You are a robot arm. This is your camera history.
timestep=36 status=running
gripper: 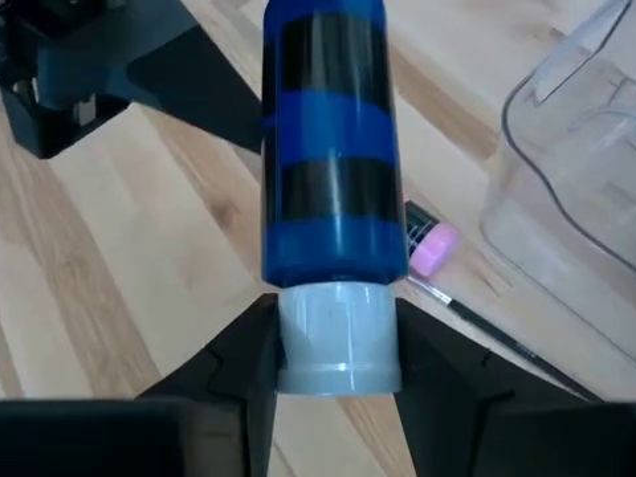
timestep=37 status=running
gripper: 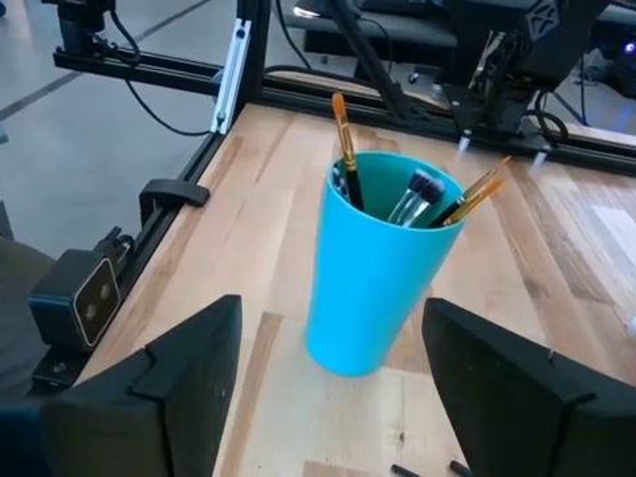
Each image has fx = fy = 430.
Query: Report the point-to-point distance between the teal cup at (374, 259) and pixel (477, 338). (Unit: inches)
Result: 5.4 inches.
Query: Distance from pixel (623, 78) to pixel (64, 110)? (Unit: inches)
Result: 180.4 inches.
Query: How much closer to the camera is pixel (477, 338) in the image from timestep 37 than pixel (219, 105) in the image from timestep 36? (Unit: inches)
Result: 2.3 inches.
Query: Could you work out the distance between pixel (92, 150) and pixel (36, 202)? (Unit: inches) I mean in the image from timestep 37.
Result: 17.5 inches.
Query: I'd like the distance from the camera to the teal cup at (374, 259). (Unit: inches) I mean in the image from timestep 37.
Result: 8.6 inches.
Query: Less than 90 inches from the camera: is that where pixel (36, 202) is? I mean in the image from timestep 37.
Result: Yes.
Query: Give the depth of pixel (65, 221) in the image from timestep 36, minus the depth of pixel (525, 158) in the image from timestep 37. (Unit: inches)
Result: -11.1 inches.
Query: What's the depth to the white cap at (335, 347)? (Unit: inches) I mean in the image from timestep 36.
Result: 3.4 inches.
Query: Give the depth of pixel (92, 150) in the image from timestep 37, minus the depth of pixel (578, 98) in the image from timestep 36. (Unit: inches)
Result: 64.1 inches.
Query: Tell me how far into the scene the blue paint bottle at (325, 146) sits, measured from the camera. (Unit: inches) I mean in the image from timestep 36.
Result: 3.8 inches.
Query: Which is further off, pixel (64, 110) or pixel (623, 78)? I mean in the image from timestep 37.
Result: Pixel (623, 78).
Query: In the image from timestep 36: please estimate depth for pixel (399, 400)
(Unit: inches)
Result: 3.7 inches.
